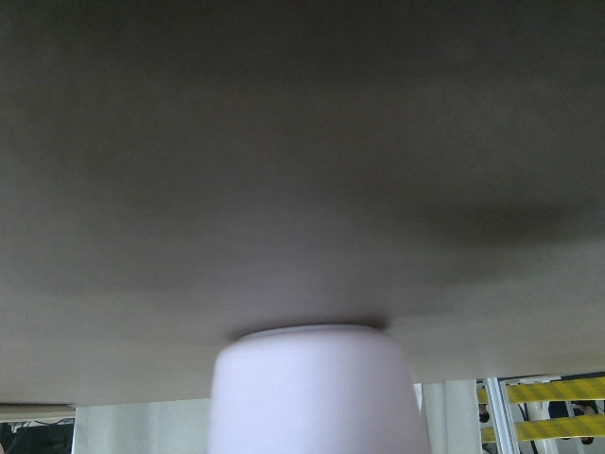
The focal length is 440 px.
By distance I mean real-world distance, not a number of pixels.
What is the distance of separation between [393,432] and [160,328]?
64 millimetres

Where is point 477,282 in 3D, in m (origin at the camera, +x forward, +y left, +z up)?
(0.089, -0.035, -0.011)

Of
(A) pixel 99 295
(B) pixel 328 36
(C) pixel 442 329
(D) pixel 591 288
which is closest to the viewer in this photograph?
(B) pixel 328 36

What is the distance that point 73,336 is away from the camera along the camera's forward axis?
0.373ft

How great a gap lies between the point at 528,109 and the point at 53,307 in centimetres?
8.5

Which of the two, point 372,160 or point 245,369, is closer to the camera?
point 372,160

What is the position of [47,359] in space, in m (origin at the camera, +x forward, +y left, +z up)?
(0.154, 0.090, -0.046)

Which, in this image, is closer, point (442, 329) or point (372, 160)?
point (372, 160)

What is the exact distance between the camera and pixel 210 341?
140mm

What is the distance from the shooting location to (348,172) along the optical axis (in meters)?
0.043

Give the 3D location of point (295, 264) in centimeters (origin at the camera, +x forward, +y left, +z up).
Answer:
(6.9, 0.1, -0.5)

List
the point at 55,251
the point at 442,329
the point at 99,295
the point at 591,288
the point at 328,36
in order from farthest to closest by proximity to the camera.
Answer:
1. the point at 442,329
2. the point at 591,288
3. the point at 99,295
4. the point at 55,251
5. the point at 328,36

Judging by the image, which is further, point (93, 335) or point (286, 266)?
point (93, 335)

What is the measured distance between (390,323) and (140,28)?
0.388 feet

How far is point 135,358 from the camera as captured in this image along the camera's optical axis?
169mm

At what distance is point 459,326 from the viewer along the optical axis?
14.9cm

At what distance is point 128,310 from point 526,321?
0.126 metres

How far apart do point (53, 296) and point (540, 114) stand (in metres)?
0.077

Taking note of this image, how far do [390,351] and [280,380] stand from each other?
0.032m

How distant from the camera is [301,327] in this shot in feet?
0.395

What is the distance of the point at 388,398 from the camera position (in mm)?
113

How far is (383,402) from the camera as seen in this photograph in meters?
0.111

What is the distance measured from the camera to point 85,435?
3.689 ft
